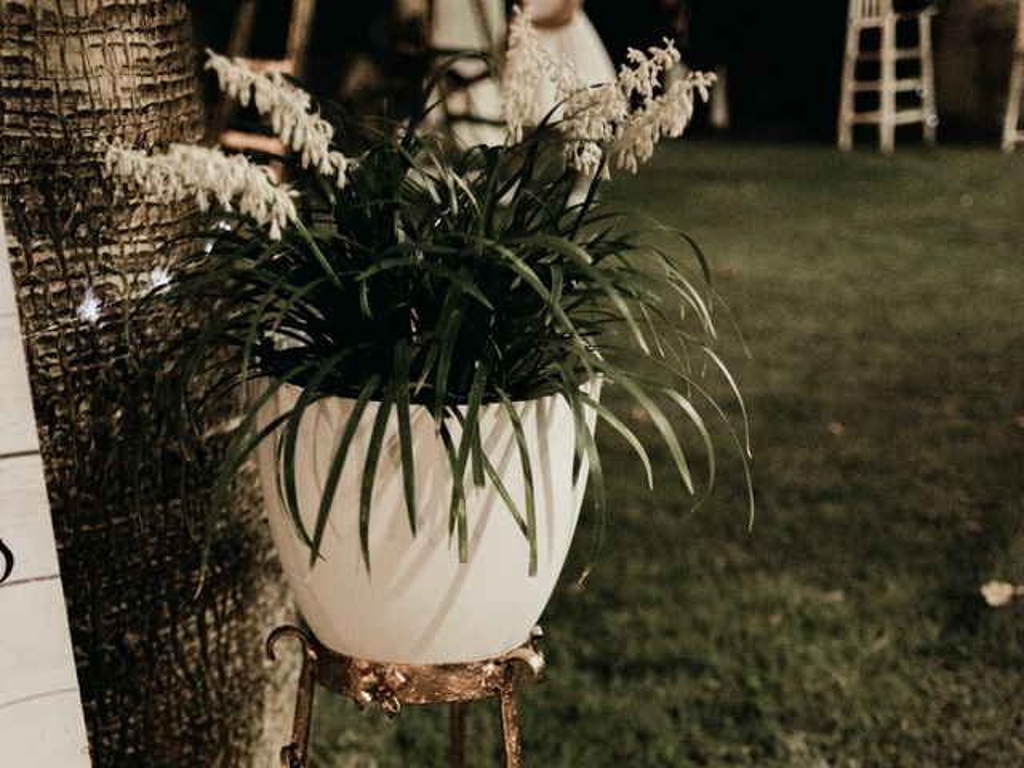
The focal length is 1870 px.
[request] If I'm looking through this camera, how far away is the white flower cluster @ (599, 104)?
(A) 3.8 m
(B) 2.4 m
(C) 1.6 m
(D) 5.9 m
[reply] (C)
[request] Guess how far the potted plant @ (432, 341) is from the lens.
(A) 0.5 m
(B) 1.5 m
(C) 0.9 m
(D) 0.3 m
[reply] (B)
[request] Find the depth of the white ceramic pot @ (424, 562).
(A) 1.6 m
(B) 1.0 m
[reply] (A)
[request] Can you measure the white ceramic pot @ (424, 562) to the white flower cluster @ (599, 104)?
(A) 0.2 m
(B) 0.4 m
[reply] (B)
